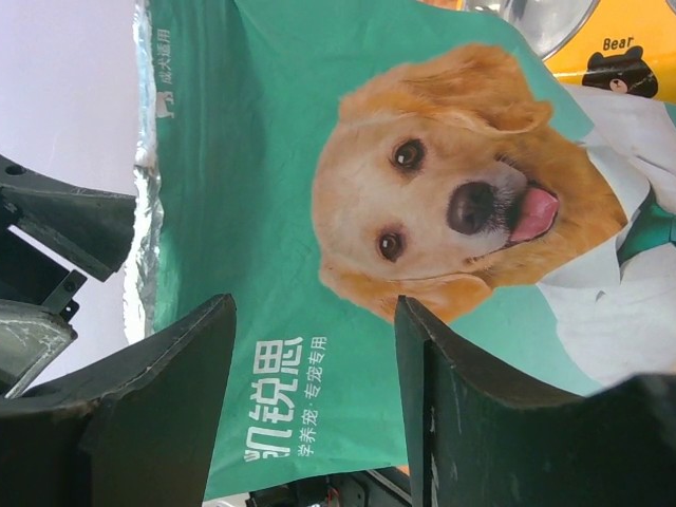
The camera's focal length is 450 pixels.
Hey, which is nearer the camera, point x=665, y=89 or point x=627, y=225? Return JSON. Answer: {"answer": "point x=627, y=225"}
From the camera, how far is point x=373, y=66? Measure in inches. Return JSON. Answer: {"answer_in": 6}
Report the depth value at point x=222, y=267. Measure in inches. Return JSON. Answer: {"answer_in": 7}
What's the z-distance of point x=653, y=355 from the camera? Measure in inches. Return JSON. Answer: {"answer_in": 9}
